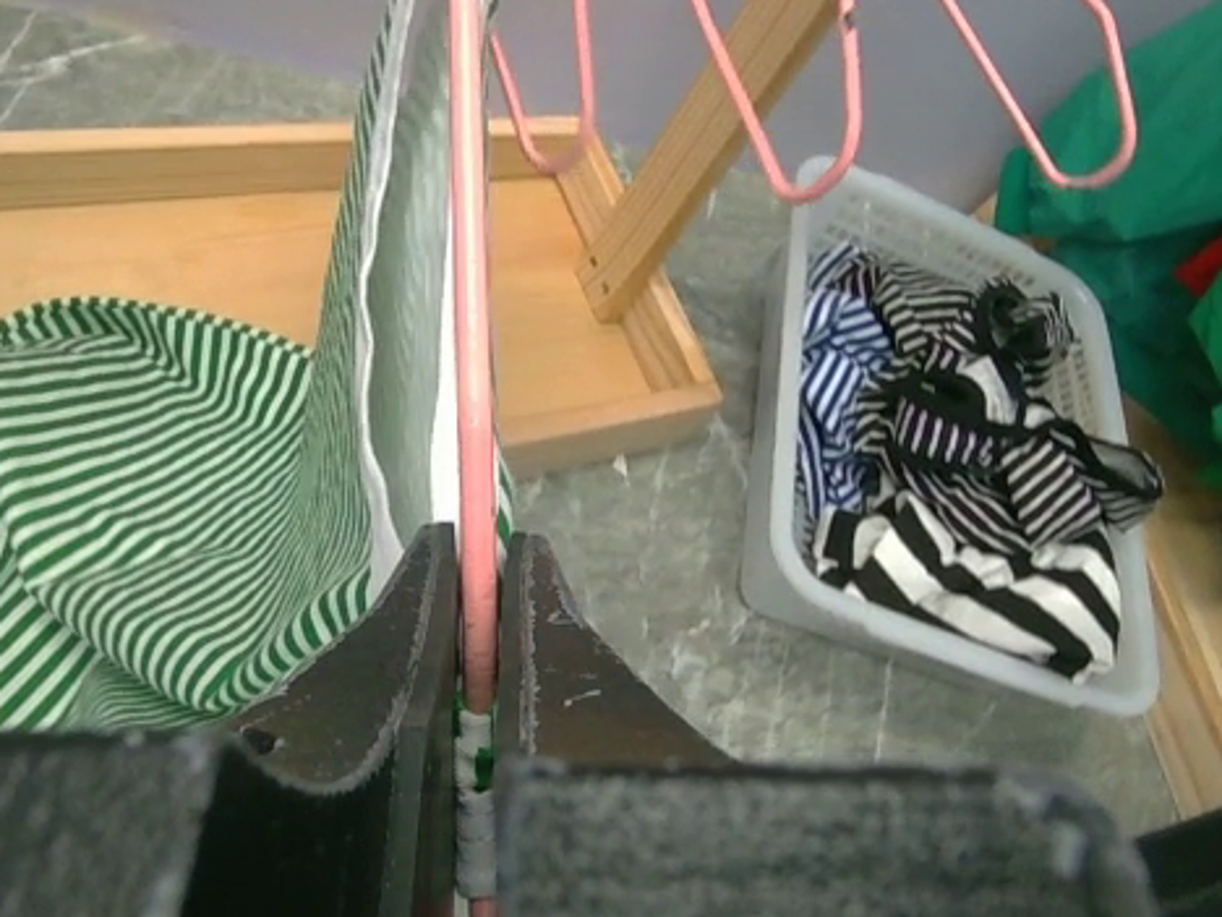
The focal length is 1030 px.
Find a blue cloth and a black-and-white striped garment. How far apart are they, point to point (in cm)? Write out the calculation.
Blue cloth: at (844, 338), depth ≈ 66.0 cm
Black-and-white striped garment: at (1043, 604), depth ≈ 56.6 cm
Difference in the image plane ≈ 17.7 cm
Depth difference = 66.0 − 56.6 = 9.4 cm
Straight-line distance = √(difference in the image plane² + depth difference²) = √(17.7² + 9.4²) = 20.0 cm
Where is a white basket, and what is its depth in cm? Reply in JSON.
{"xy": [873, 212], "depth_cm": 74.2}
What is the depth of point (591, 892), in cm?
3.1
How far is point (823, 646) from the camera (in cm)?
65.0
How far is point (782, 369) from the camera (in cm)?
60.6
